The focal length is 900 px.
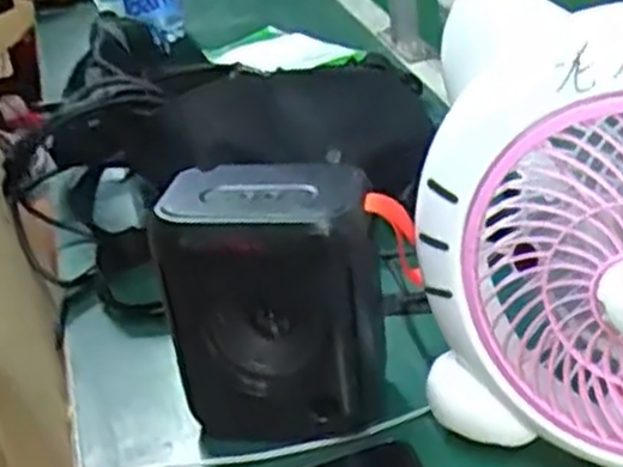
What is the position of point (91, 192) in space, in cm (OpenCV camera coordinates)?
(-18.4, -3.5, 78.7)

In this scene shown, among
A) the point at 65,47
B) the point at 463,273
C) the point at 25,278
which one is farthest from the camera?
the point at 65,47

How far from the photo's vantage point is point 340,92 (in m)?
0.74

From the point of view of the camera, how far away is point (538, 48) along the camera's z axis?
1.341 feet

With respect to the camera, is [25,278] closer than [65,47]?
Yes

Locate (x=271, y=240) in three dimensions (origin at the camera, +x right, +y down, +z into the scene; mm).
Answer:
(-20, 3, 464)

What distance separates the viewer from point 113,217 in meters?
0.82

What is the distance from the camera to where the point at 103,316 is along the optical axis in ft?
2.11

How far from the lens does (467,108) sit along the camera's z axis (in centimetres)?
44.4

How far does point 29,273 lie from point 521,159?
1.227 ft

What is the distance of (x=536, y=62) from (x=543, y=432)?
0.645 feet

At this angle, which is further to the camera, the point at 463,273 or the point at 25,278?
the point at 25,278

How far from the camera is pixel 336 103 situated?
744 mm

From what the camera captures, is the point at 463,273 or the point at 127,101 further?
the point at 127,101

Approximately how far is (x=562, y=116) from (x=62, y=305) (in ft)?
1.33

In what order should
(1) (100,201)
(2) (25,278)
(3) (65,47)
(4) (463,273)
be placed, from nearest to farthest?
(4) (463,273) < (2) (25,278) < (1) (100,201) < (3) (65,47)

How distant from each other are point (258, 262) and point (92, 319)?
0.22 meters

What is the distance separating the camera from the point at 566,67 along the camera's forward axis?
40.1cm

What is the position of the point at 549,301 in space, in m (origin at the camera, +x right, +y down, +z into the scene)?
(0.116, 0.033, 0.431)

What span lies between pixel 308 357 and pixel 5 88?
1.47m

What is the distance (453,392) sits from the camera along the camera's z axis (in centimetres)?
50.6

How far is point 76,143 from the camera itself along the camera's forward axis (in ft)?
2.37

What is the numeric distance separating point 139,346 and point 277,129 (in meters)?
0.22
